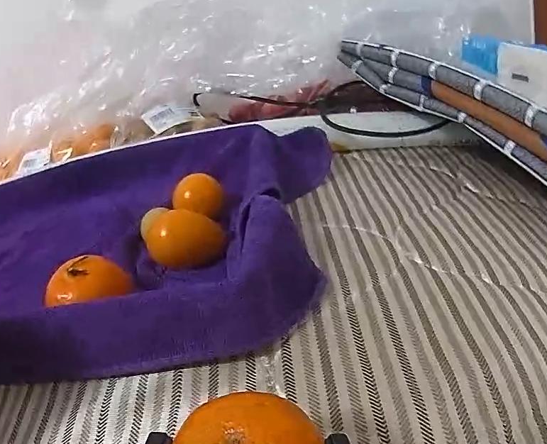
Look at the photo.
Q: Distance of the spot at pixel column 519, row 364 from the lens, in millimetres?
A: 154 millimetres.
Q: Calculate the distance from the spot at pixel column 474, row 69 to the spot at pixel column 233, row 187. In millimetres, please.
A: The distance is about 289 millimetres.
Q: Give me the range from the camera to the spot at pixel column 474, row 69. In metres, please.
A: Estimated at 0.396 metres.
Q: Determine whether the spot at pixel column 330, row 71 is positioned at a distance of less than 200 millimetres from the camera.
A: No.
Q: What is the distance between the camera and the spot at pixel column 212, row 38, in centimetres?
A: Approximately 43.8 centimetres.
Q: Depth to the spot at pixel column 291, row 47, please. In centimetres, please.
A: 42.0 centimetres, roughly.
